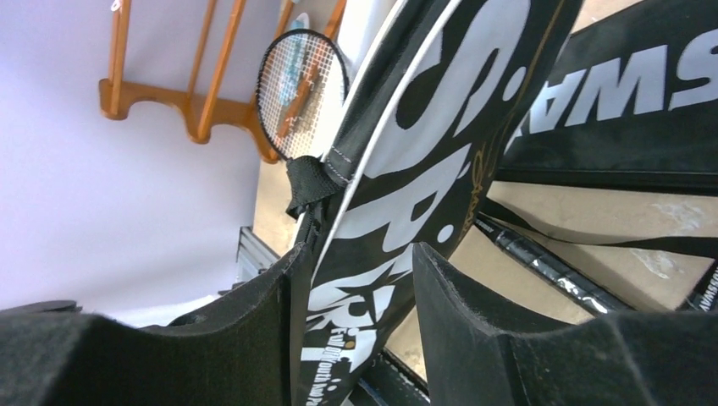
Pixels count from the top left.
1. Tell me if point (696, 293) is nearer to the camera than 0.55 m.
Yes.
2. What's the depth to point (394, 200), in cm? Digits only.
20.1
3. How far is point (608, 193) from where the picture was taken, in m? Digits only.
0.311
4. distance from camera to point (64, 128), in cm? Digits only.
65.4
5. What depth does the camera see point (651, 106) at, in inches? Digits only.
10.9
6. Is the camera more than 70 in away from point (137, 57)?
No.
